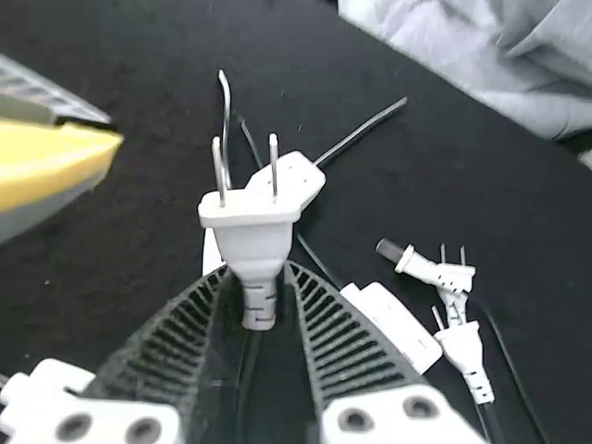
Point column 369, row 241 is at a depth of 10.3 in.
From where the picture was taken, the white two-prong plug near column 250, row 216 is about 4.0 in away.
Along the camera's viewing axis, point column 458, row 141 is 13.6 in out.
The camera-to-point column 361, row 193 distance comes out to 11.1 in.
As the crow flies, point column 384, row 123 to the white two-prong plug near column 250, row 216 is 10.1 in.
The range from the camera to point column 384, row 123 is 13.1 in.
